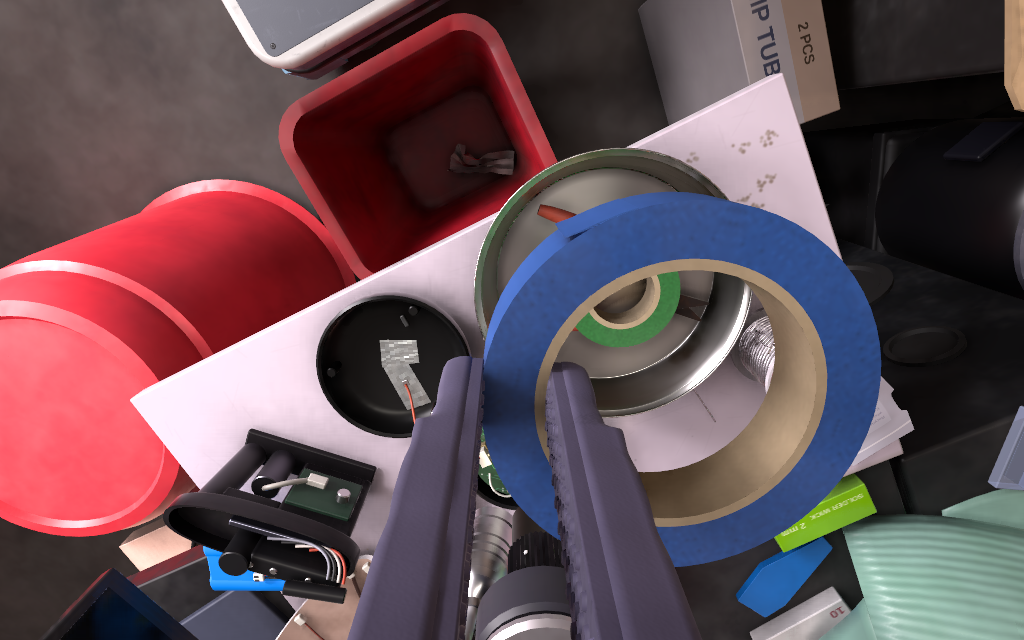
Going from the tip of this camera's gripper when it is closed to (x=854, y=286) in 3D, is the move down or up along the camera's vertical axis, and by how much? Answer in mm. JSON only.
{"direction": "up", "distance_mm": 28}

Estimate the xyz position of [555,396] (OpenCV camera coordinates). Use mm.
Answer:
(11, 19, 143)

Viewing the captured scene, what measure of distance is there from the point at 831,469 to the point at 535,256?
0.107 metres

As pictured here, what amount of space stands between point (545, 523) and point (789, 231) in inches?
4.19

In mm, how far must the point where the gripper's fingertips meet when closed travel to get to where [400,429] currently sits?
216

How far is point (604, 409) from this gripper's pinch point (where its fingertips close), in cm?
17.5

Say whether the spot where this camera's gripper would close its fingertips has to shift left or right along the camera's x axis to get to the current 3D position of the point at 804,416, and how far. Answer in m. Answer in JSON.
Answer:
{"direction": "right", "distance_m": 0.084}

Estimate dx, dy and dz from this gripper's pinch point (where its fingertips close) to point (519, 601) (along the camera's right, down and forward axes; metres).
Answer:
(0.002, 0.085, 0.043)

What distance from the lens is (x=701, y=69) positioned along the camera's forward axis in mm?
708

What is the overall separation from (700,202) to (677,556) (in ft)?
0.352

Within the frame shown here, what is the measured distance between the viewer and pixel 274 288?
79.5 centimetres

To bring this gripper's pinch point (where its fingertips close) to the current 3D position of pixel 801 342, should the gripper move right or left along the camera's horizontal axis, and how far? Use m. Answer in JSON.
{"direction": "right", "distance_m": 0.081}

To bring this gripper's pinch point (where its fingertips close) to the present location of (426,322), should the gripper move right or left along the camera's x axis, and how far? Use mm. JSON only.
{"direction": "left", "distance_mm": 54}

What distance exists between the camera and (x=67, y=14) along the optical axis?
35.03 inches

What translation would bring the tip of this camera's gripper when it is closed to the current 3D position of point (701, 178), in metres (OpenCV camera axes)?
(0.095, -0.091, 0.121)

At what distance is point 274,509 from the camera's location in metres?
0.327

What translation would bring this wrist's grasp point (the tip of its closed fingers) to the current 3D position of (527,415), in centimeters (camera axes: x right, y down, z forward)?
(0.4, 0.8, -0.7)

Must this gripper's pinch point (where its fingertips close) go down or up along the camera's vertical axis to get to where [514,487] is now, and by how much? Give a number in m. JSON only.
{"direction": "down", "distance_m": 0.030}

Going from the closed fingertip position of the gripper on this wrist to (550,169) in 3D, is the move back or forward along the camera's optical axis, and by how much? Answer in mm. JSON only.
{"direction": "forward", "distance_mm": 119}

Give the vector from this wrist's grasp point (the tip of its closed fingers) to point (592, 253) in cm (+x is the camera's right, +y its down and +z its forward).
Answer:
(2.0, -3.6, -2.1)
